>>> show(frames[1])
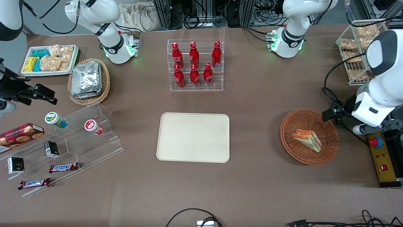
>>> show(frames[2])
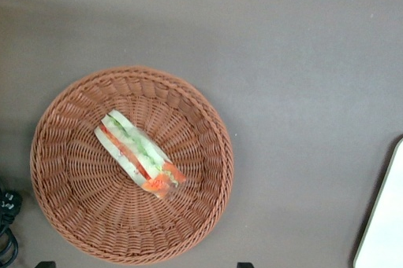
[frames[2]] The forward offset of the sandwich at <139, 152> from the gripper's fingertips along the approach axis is 9.1 inches.
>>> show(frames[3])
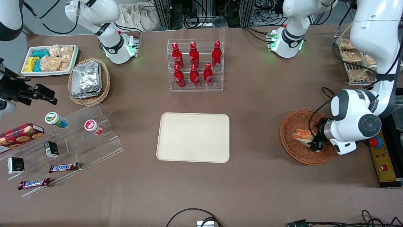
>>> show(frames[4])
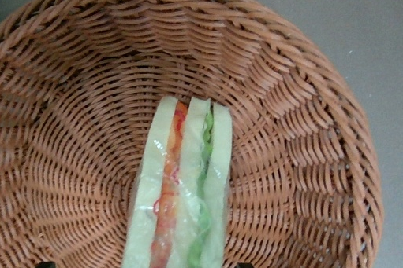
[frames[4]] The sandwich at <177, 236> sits 1.1 inches from the gripper's fingertips.
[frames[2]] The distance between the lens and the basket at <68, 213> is 18.7 inches.
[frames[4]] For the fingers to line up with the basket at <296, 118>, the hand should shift 3.6 inches to the right.
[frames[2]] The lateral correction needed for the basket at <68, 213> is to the left.
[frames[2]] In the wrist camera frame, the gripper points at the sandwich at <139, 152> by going up.
